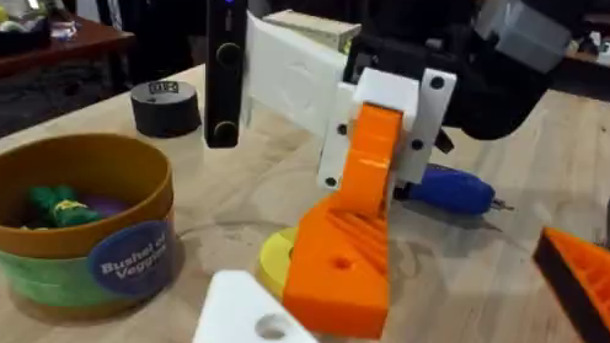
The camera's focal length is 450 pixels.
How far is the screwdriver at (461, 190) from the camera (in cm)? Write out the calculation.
True span ≈ 4.6 cm
Edges: (455, 213), (466, 172)
Apparent span = √((466 − 455)² + (213 − 172)²) = 42 px
Distance = focal length × true span / apparent span = 450 × 4.6 / 42 = 49.3 cm
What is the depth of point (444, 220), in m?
0.490
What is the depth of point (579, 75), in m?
1.877
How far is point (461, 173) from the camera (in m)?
0.485
